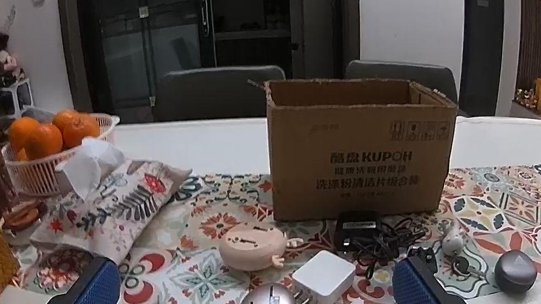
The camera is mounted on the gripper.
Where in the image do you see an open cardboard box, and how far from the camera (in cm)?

[361, 154], 36.2cm

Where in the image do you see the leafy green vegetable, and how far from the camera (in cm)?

I don't see a leafy green vegetable.

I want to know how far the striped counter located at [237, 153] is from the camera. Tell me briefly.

I don't see any striped counter in this image.

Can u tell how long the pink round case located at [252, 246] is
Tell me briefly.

It comes to about 6.9cm.

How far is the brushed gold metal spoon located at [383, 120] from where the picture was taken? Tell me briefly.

I can't answer that: there isn't a brushed gold metal spoon in the photo.

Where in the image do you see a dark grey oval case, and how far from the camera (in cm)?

[515, 272], 25.3cm

